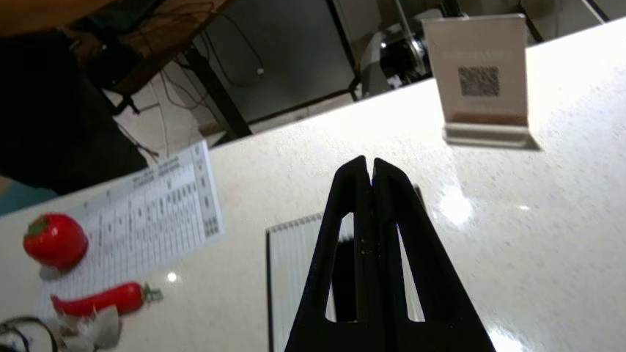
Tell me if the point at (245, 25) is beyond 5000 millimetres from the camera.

No.

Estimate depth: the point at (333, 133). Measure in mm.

679 millimetres.

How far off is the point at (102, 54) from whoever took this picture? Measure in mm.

1145 millimetres.

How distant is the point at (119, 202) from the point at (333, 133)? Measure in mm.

356 millimetres.

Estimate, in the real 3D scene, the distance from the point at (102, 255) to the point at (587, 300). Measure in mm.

615 millimetres.

